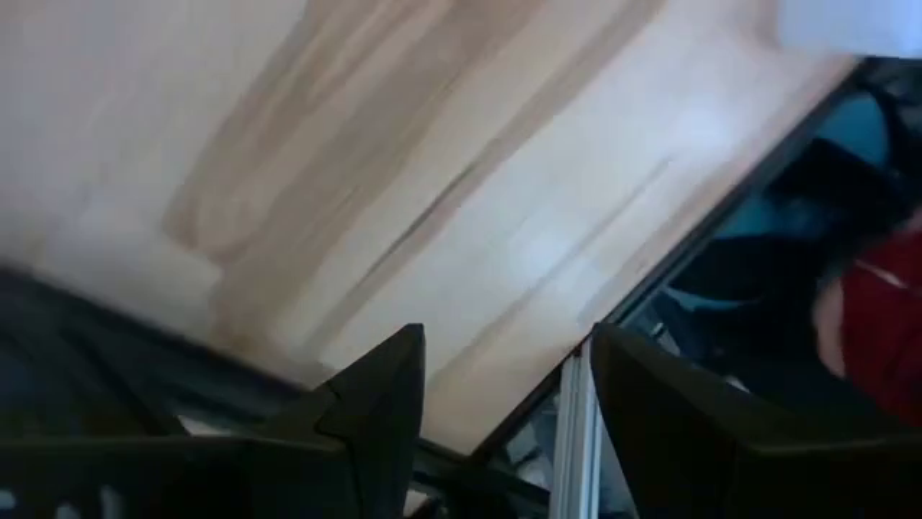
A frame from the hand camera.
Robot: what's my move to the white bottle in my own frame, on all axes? right by 0.160 m, up by 0.082 m, forward by 0.120 m
